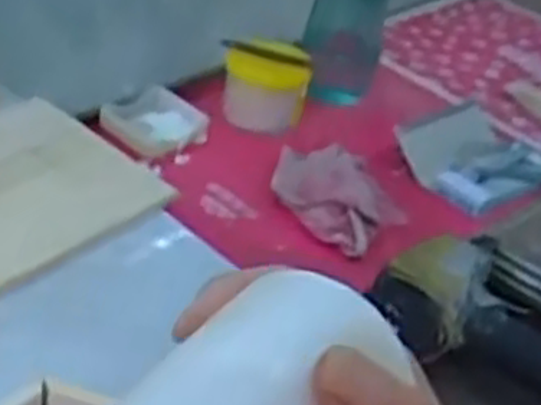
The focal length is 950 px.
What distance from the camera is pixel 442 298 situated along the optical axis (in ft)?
2.08

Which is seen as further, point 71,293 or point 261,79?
point 261,79

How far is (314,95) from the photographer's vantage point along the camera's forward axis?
2.954 feet

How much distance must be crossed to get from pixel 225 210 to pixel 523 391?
27.4 cm

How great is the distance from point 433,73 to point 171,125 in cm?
33.4

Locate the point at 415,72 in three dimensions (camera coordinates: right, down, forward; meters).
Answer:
(0.155, -0.140, 1.041)

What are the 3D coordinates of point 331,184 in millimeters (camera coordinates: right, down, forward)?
(49, -14, 773)

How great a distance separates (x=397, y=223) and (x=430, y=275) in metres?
0.17

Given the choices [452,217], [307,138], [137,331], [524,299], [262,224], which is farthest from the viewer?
[307,138]

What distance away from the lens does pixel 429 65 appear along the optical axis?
1070mm

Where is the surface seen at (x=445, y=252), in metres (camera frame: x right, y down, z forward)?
(0.119, 0.034, 0.657)

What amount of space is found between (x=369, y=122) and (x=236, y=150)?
0.17 metres

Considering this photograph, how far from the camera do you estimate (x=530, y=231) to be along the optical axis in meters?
0.83

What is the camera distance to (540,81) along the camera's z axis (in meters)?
1.06

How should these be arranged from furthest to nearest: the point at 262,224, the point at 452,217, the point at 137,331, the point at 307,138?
the point at 307,138 → the point at 452,217 → the point at 262,224 → the point at 137,331

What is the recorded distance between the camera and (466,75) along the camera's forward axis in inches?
41.58

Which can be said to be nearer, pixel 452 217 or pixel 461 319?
pixel 461 319

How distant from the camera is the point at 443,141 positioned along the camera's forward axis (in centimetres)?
92.6

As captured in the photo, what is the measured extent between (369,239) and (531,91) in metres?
0.38

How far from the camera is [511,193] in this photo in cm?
84.8

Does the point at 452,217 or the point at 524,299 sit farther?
the point at 452,217

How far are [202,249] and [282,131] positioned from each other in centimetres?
25.6

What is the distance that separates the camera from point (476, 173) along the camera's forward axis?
864mm
